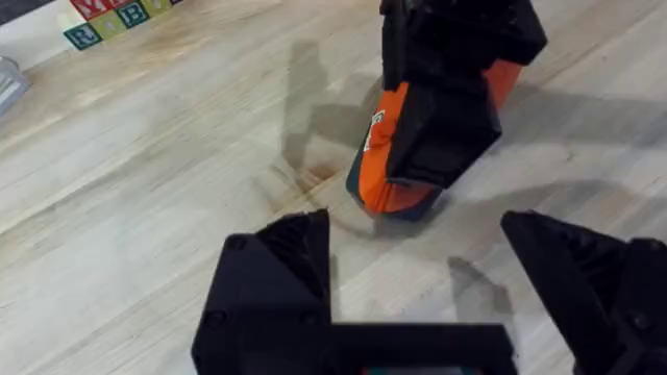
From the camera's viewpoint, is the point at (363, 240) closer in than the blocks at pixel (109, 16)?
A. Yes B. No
A.
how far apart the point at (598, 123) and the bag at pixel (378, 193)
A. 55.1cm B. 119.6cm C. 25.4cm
C.
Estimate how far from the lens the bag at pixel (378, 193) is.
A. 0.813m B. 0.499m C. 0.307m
C.
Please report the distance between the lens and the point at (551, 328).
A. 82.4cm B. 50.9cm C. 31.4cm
C.
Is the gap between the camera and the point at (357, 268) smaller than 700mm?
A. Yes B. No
A.
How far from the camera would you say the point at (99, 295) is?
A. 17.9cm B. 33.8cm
B.
